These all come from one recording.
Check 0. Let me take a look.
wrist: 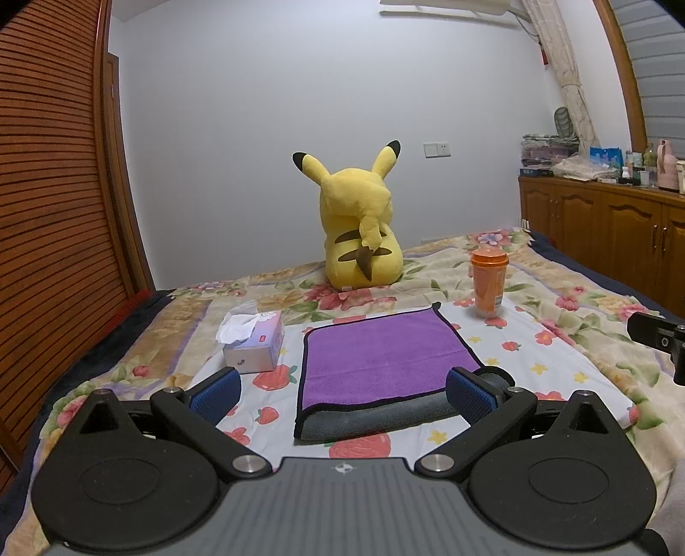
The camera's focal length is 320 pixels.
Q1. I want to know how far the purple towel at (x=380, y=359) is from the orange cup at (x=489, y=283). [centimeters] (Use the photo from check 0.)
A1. roughly 26.9 cm

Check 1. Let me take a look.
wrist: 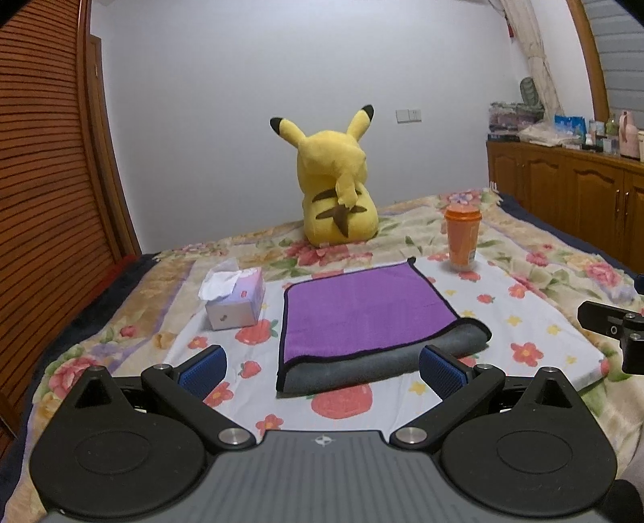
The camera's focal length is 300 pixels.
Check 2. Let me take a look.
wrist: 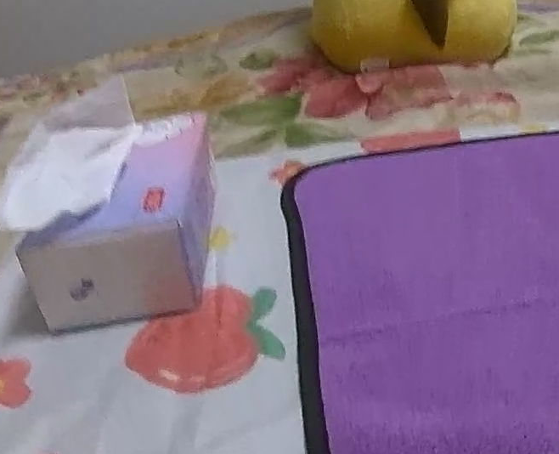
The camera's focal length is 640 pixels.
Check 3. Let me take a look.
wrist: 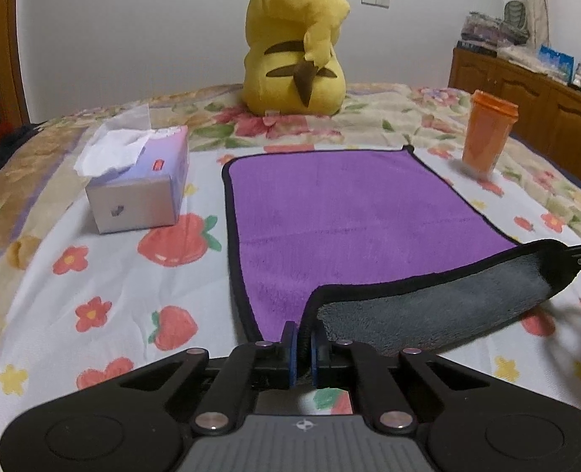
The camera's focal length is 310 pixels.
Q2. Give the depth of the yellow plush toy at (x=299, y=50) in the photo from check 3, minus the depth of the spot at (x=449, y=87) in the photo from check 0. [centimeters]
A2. -103.6 cm

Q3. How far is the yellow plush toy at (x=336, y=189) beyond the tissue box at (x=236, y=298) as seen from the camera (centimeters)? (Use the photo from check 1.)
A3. roughly 30.1 cm

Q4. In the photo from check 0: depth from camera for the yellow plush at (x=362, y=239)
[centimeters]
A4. roughly 86.5 cm

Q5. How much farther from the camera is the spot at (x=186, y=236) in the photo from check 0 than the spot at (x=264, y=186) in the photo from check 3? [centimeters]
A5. 145.9 cm

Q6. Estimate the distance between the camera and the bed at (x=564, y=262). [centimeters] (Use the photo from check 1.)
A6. roughly 58.5 cm

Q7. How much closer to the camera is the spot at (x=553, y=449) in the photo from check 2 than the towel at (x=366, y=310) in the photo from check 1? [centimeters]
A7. 31.9 cm

